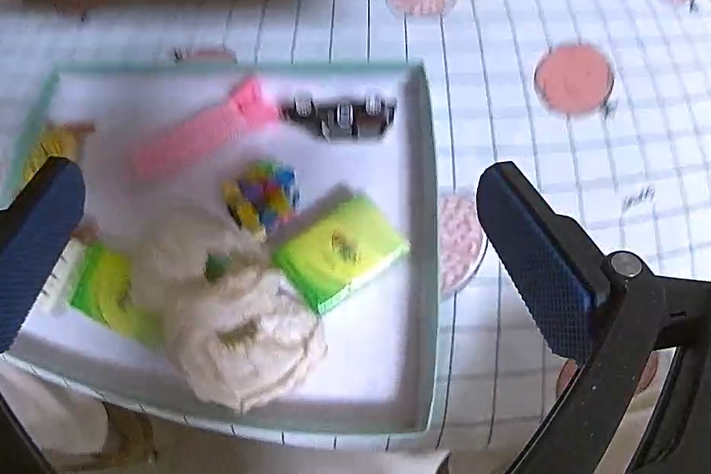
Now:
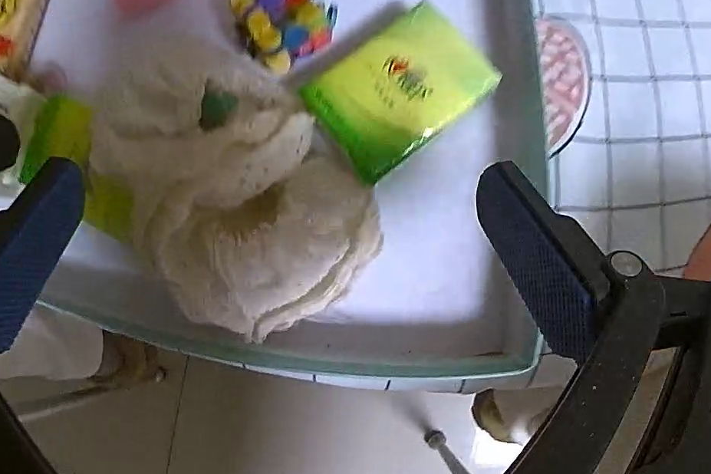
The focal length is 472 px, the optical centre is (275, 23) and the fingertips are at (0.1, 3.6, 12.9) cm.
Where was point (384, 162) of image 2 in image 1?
[327, 304]
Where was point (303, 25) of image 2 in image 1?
[275, 210]
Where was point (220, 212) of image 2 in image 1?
[219, 330]
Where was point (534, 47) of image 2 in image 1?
[437, 224]
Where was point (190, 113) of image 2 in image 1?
[198, 268]
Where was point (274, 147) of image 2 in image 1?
[255, 289]
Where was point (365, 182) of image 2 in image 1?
[315, 314]
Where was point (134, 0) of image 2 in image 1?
[150, 175]
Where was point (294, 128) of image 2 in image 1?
[268, 277]
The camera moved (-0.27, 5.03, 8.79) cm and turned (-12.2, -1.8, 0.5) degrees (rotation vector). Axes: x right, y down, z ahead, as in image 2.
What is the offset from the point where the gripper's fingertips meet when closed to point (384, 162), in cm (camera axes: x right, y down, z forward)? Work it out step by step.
In image 1: (327, 304)
Lens distortion: too large to triangulate
Depth by eye ≈ 16.0 cm
Right of the camera ≈ 3.9 cm
Down from the camera ≈ 5.0 cm
From the fingertips = (right, down, depth) - fingertips = (3.9, 5.0, 16.0) - (0.1, 3.6, 12.9) = (3.8, 1.4, 3.1) cm
Is that point where the fingertips would close? no
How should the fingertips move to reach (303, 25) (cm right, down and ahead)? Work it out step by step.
In image 1: (275, 210)
Lens distortion: too large to triangulate
Depth by eye ≈ 18.7 cm
Right of the camera = (x - centre x) · depth / focal length = (303 - 275) · 18.7 / 472 = 1.1 cm
Down from the camera = (y - centre y) · depth / focal length = (25 - 23) · 18.7 / 472 = 0.1 cm
From the fingertips = (right, down, depth) - fingertips = (1.1, 0.1, 18.7) - (0.1, 3.6, 12.9) = (1.0, -3.5, 5.8) cm
Is that point where the fingertips would close? no
